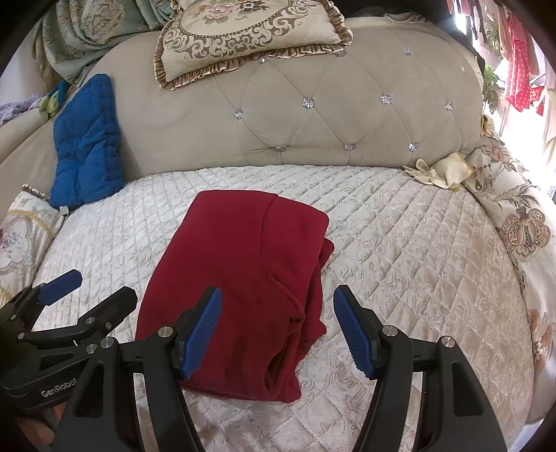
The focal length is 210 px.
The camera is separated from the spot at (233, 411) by 143 millimetres.
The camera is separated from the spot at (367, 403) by 135 millimetres.
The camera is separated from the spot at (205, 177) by 469 millimetres.
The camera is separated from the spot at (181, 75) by 376 millimetres.
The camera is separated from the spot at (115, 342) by 61 millimetres.
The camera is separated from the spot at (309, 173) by 422 millimetres.
